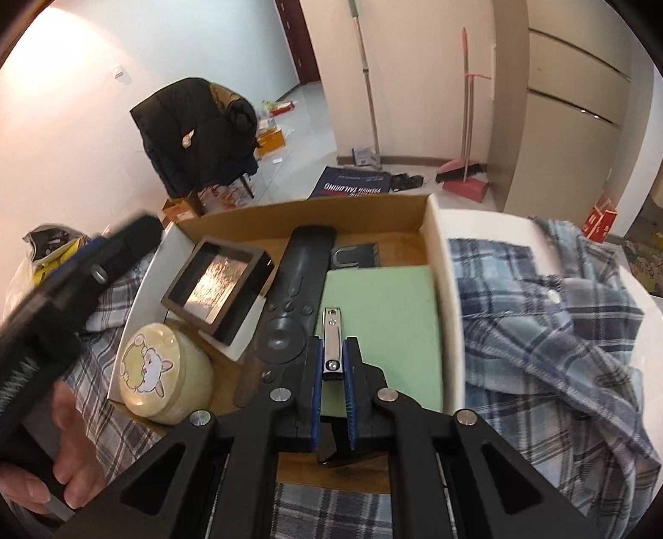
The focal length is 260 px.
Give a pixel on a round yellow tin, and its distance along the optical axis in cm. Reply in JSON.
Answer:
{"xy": [160, 374], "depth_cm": 12.7}

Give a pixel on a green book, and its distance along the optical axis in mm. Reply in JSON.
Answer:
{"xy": [384, 317], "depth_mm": 141}

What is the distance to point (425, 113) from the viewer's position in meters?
1.15

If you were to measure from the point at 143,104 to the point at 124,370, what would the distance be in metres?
1.41

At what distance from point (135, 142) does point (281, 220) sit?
1.89 m

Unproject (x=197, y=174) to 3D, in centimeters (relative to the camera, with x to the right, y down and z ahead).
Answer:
(-71.3, -51.2, 119.1)

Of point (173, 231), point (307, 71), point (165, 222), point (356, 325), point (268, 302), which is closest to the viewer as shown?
point (356, 325)

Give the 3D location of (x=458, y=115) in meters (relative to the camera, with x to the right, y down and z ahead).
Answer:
(0.680, -0.827, 1.093)

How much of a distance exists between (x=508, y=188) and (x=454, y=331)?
46.64 inches

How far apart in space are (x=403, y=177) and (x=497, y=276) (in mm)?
1359

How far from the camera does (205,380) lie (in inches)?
5.92

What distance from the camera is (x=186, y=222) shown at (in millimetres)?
220

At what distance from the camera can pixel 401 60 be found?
945 mm

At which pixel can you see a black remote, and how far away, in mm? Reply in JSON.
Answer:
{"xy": [294, 300], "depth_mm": 163}

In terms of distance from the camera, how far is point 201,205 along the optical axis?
1.57m

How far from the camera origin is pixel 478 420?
2.40 inches

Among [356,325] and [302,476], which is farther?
[356,325]

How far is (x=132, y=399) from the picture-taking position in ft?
0.39

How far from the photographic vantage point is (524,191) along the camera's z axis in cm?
88.7

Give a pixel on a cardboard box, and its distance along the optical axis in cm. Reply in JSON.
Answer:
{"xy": [433, 232], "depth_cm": 16.4}

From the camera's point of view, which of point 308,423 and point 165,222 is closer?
point 308,423

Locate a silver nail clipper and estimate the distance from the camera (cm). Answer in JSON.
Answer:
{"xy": [332, 334], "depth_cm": 12.8}
